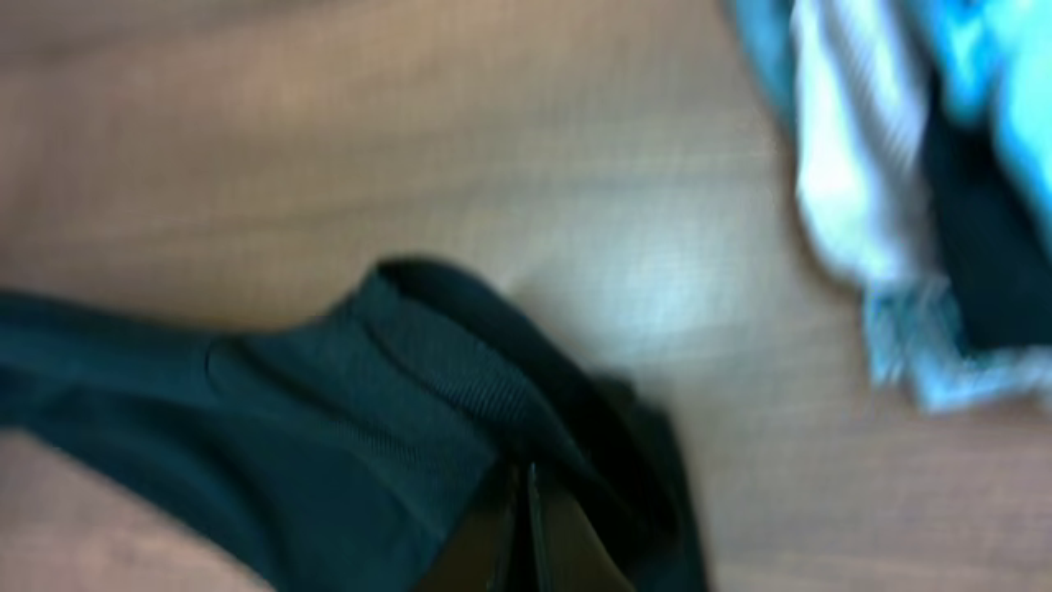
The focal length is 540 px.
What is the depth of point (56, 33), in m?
0.42
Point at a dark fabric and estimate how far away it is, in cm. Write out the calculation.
Pixel: (995, 260)
Opposite edges: (959, 129), (1021, 346)
Size in pixels = sqrt((1021 - 959)**2 + (346 - 129)**2) = 226 px
Physical size ~ 7.6 cm
Depth = focal length * physical size / size in pixels = 540 * 7.6 / 226 = 18.2 cm
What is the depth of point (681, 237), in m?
0.30
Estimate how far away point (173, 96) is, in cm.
40.2
